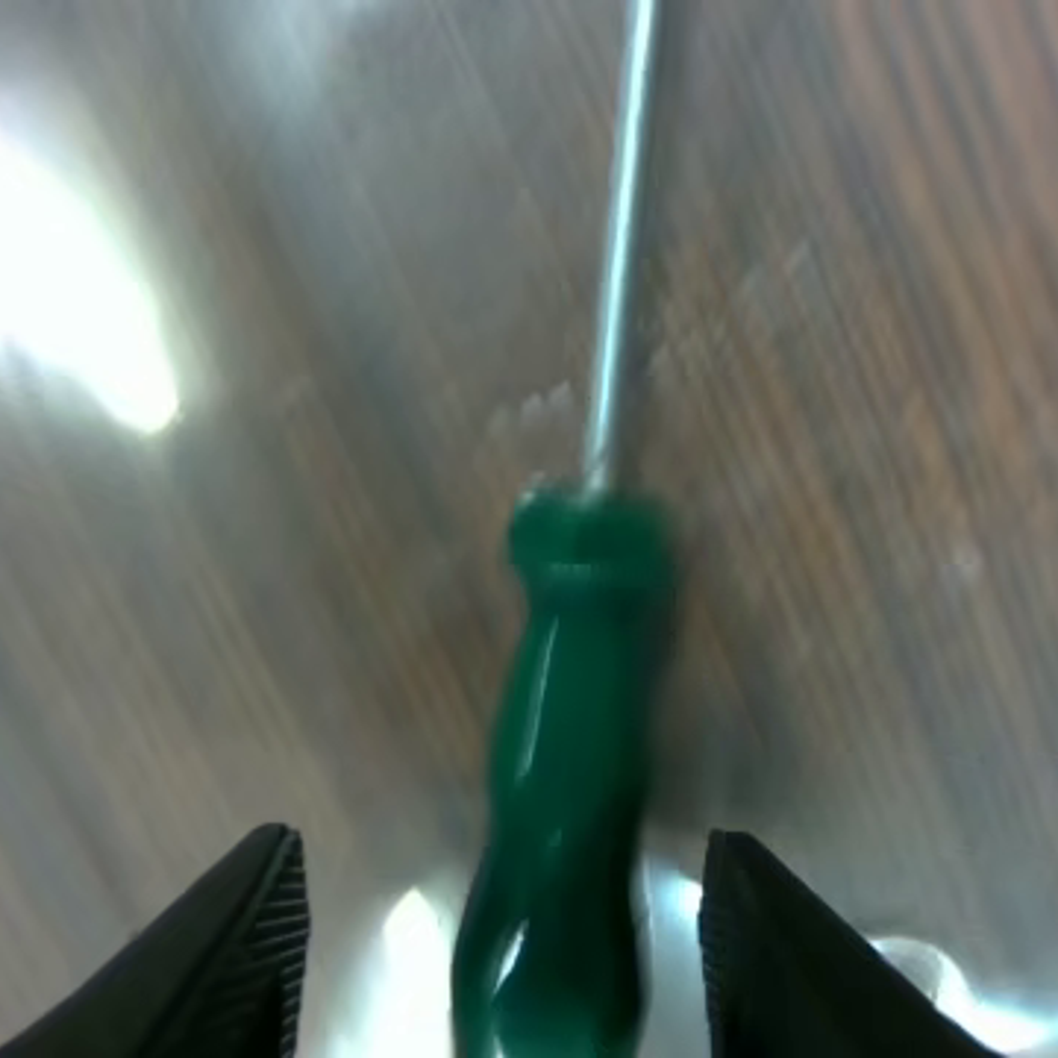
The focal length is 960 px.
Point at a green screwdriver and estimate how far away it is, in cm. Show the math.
Position in the image: (545, 968)
Endpoints: (513, 526), (668, 536)
Apparent size = sqrt((668 - 513)^2 + (536 - 526)^2) = 155 px
Real size: about 1.6 cm
Depth = focal length * real size / apparent size = 960 * 1.6 / 155 = 9.9 cm
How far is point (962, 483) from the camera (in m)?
0.094
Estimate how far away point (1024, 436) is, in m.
0.092
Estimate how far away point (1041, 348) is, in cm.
9.0
